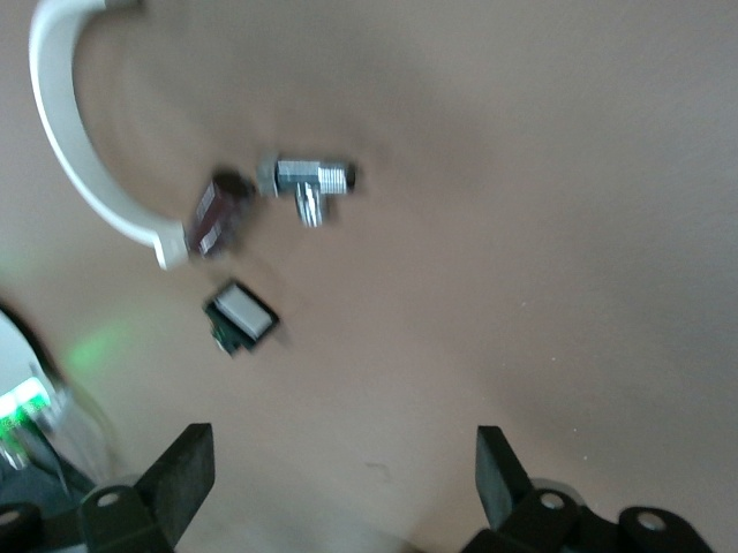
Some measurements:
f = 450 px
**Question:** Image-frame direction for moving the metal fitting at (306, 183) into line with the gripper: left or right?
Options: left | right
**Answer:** right

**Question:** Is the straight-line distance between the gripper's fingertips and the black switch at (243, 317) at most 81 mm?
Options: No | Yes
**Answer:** No

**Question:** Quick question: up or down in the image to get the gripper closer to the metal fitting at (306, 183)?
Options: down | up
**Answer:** up

